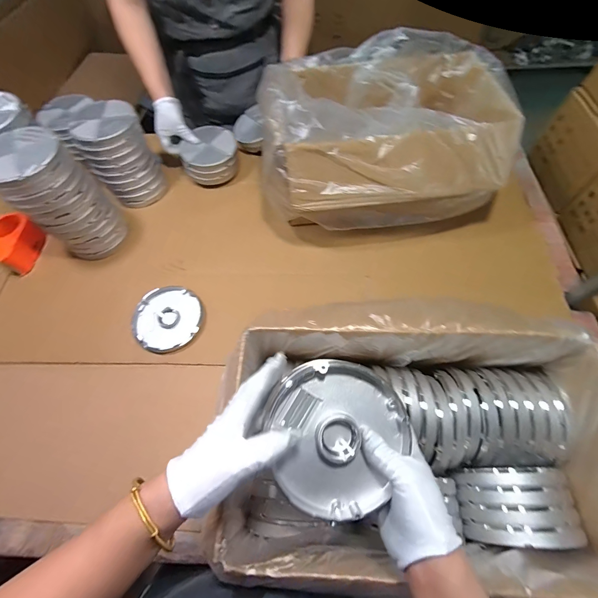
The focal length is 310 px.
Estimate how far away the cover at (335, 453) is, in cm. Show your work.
Endpoints: (334, 359), (334, 523)
Physical span ≈ 16.0 cm
Span in the image = 523 - 359 = 164 px
Depth = focal length * physical span / span in the image = 310 * 16.0 / 164 = 30.2 cm
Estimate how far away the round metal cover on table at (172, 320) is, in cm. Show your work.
Endpoints: (132, 320), (202, 320)
Physical span ≈ 14.2 cm
Span in the image = 202 - 132 = 70 px
Depth = focal length * physical span / span in the image = 310 * 14.2 / 70 = 62.9 cm
